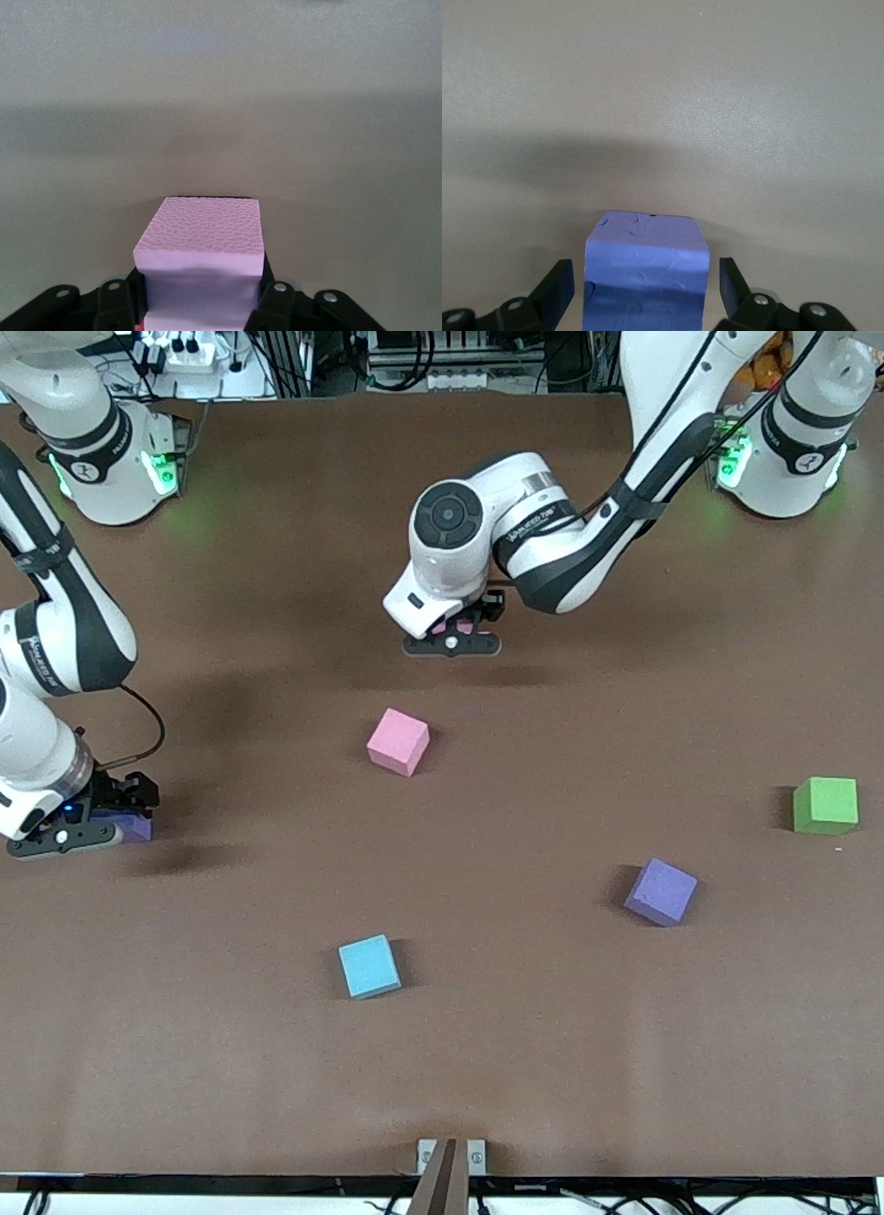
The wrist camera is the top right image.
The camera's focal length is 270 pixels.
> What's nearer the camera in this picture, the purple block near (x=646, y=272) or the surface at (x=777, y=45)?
the purple block near (x=646, y=272)
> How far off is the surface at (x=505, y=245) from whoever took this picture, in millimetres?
180 mm
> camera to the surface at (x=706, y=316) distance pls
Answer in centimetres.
18.7 cm
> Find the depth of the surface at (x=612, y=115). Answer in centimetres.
17.3 cm
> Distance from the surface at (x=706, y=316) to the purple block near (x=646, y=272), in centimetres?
9.4 cm
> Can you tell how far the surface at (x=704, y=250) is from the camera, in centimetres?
12.5 cm
